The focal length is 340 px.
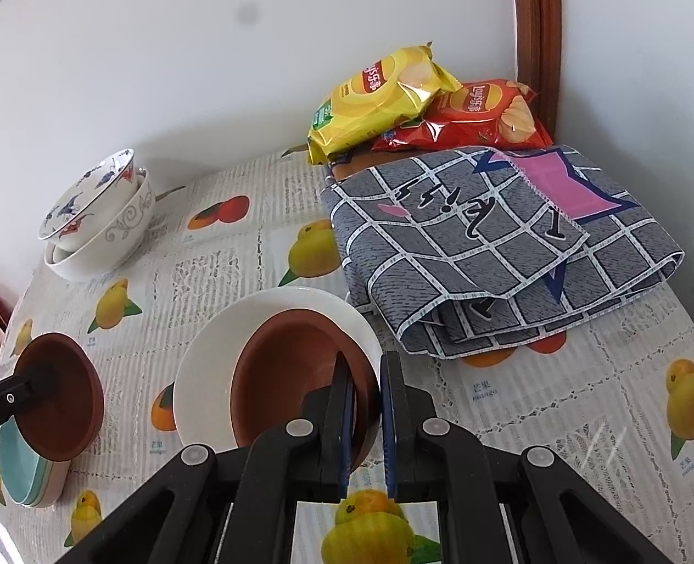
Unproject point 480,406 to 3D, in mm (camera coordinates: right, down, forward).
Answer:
(82, 78, 190)

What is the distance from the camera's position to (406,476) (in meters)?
0.07

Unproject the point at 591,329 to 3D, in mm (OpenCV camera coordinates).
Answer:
(177, 36, 199)

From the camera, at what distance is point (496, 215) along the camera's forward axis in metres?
0.25

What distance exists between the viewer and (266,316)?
8.13 inches

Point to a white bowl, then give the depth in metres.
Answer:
(207,356), 0.193 metres

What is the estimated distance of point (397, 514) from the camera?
160mm

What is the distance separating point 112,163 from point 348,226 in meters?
0.41

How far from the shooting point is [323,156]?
0.37 meters

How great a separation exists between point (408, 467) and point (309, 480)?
0.074 ft

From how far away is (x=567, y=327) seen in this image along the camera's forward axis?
19.8 centimetres

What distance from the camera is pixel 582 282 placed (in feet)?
0.66

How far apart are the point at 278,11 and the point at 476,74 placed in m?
0.31

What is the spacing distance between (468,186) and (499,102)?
5.27 inches

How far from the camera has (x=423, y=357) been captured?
216 mm

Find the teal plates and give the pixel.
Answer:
(32, 466)

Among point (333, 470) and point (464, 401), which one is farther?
point (464, 401)

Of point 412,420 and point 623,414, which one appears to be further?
point 623,414

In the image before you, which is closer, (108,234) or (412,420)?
(412,420)

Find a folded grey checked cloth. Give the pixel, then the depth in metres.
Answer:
[498, 253], 0.227 metres
